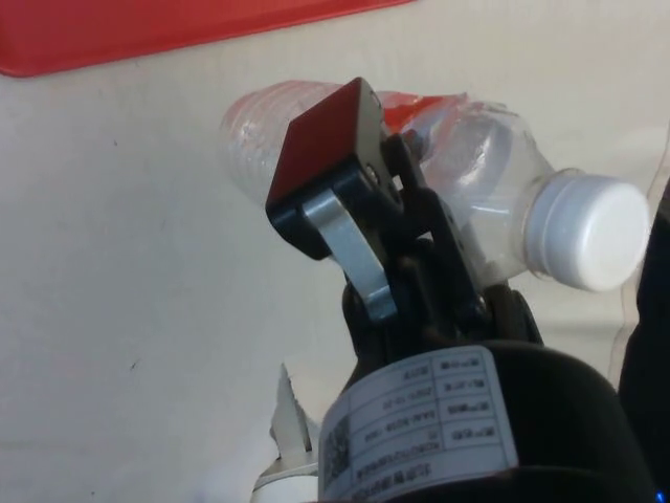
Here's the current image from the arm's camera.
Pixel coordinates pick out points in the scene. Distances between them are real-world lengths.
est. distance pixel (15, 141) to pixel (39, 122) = 2.6 centimeters
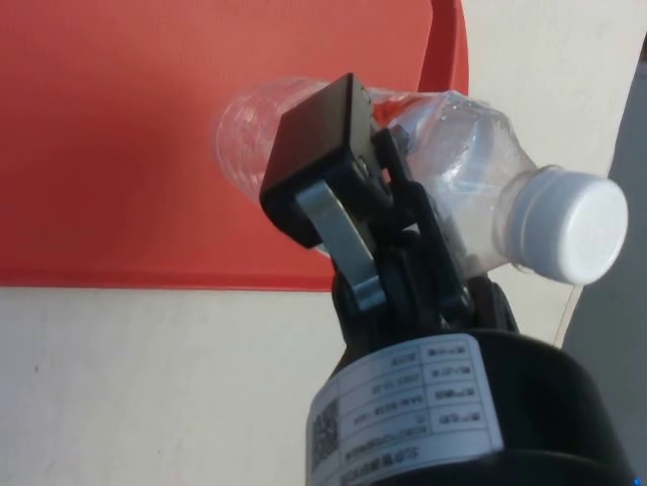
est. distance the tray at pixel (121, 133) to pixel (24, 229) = 9.0 centimeters
